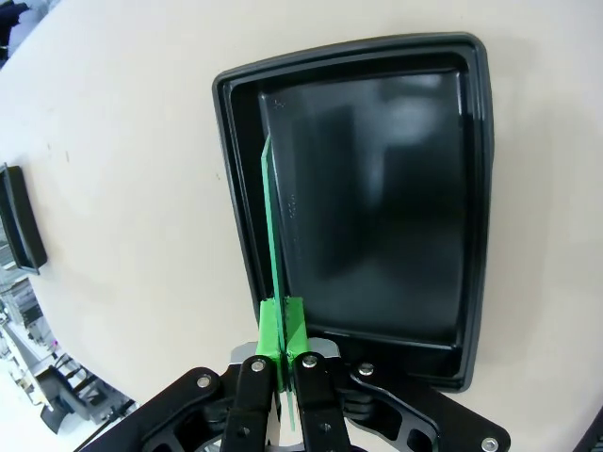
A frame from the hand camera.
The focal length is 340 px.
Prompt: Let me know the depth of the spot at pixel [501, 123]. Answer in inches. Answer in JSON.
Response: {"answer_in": 5.6}

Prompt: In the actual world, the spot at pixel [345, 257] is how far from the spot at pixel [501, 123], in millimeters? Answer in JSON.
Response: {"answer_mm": 118}

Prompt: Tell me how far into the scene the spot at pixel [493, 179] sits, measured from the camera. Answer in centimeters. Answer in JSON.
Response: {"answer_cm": 15.3}

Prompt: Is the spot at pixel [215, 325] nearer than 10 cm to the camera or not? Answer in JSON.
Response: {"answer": false}

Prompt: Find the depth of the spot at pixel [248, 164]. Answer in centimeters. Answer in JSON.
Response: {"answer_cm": 18.7}

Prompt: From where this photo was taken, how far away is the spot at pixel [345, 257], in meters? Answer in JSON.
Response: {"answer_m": 0.206}

